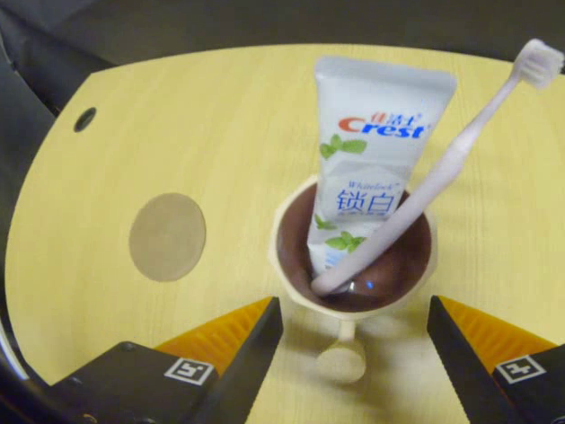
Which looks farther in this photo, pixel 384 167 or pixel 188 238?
pixel 188 238

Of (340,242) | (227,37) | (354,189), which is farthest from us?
(227,37)

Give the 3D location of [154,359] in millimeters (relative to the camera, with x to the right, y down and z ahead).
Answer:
(-50, 61, 84)

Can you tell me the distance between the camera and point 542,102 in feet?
0.74

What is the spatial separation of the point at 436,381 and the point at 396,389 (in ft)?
0.10

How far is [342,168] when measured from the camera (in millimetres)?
109

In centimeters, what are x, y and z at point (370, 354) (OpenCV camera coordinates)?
(5.8, 12.4, 18.6)

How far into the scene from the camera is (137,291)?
254 mm

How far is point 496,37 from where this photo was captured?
0.715 feet

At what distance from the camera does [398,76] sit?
79 mm

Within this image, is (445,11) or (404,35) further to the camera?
(404,35)

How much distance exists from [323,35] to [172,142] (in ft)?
0.82

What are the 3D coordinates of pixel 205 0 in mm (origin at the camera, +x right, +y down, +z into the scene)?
(-128, -306, 277)

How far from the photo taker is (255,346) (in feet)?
0.38

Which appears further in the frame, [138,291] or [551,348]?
[138,291]

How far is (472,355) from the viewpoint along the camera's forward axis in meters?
0.08

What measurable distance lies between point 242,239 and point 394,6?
33.2 cm

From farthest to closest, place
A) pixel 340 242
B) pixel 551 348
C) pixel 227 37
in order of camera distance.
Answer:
pixel 227 37
pixel 340 242
pixel 551 348

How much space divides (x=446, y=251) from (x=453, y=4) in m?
0.31

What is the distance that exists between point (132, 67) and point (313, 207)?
0.54 meters

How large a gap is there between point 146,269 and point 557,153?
0.45 m

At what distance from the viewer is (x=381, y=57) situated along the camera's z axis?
309 mm

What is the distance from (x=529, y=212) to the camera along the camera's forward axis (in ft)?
0.62
